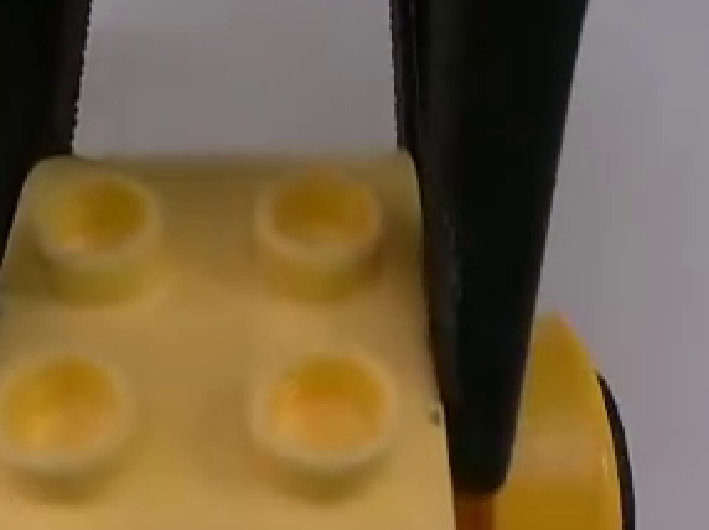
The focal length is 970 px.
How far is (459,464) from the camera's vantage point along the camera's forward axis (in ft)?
0.23

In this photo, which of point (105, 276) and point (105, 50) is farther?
point (105, 50)

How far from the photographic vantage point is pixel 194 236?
0.08 meters

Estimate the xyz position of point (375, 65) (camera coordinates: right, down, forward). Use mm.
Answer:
(4, -35, 174)

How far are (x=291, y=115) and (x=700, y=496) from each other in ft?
0.29

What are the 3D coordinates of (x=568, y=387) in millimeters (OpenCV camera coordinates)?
(20, 11, 89)

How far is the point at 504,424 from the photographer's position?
0.230ft

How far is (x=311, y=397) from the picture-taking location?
0.225ft

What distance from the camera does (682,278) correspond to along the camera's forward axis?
0.14 metres

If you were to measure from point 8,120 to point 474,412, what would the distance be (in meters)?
0.05

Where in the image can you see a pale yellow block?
(197, 523)

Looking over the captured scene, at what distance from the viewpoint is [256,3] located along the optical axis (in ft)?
0.61

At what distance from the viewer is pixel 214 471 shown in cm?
6.6

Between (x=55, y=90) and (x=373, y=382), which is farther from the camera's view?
(x=55, y=90)

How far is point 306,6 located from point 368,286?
0.401 feet

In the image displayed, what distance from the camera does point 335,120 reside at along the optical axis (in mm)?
164

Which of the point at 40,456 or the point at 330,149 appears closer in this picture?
the point at 40,456
